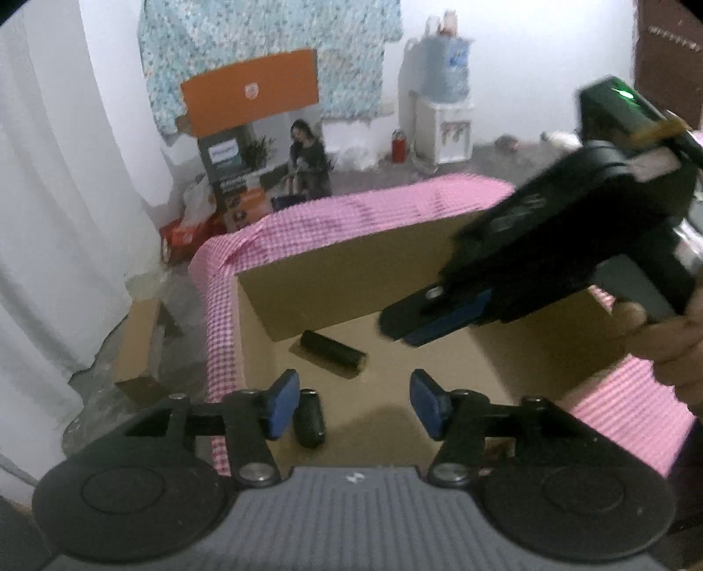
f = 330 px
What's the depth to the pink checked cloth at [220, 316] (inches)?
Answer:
Roughly 17.0in.
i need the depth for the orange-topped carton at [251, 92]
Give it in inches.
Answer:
34.4in or so.
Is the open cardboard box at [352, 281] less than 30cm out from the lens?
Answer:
no
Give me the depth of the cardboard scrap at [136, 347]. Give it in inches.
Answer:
I'd say 31.0in.
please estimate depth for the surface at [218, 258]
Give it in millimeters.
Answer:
510mm from the camera.
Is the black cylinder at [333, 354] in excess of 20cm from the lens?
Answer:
yes
